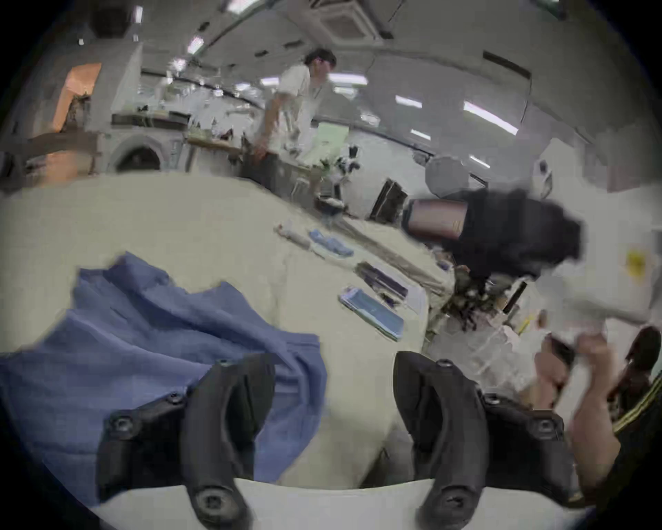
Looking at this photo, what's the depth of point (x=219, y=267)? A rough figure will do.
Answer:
322 millimetres
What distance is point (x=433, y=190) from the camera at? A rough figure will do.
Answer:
2896 millimetres
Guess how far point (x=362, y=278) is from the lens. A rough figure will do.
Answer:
534 millimetres
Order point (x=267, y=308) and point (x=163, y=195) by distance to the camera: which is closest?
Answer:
Point (x=267, y=308)
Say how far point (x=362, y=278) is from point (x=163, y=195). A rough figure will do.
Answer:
658 millimetres
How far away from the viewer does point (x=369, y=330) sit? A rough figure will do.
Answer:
366 millimetres
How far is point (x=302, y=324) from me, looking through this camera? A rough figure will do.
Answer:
304 millimetres
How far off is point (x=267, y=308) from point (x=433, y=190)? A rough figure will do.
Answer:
3447 millimetres
